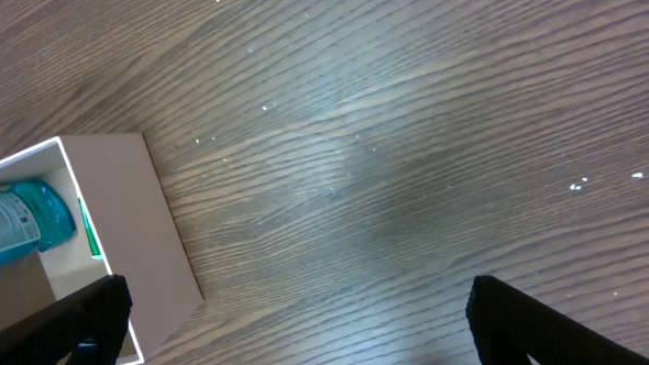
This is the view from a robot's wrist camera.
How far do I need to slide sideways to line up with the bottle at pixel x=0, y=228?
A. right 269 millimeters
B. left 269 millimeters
B
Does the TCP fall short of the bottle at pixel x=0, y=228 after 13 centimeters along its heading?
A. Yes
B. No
A
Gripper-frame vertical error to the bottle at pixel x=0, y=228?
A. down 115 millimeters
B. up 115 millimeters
A
